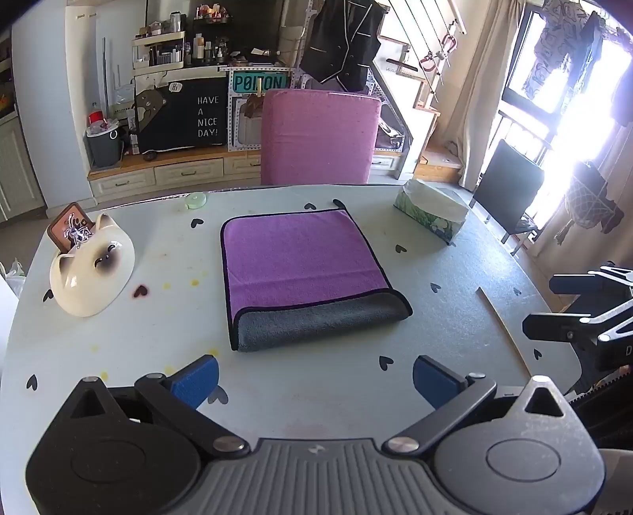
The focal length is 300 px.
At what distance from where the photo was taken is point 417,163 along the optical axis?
7.643ft

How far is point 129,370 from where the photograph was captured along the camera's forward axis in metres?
0.36

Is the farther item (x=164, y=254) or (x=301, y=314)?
(x=164, y=254)

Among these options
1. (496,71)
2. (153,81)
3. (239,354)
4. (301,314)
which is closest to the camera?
(239,354)

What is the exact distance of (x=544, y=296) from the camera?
1782 mm

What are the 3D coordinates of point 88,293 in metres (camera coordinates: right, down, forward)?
(-0.361, 0.008, 0.369)

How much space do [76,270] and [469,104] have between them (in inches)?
123.29

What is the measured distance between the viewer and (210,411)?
35.4 centimetres

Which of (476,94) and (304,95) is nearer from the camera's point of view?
(304,95)

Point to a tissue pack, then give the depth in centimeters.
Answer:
(433, 212), 64.0 centimeters

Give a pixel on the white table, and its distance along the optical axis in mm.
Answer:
(158,317), 426 mm

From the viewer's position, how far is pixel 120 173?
1.56m

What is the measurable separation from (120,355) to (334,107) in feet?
5.64

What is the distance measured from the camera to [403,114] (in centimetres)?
190.5

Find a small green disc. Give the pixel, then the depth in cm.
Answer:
(196,199), 61.0 cm

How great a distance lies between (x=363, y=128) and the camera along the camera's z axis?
1707 mm

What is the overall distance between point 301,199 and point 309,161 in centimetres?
120.5

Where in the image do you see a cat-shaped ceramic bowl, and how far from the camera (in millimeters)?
(93,269), 365 millimeters

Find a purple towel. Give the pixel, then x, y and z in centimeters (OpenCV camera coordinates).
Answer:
(305, 258), at (-1.9, -5.7, 55.5)

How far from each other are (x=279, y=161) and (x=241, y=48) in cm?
95.1

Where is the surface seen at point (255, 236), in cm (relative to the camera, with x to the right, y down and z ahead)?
(-11.9, -10.2, 57.1)

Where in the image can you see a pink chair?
(319, 137)

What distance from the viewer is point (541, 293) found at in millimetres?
1801
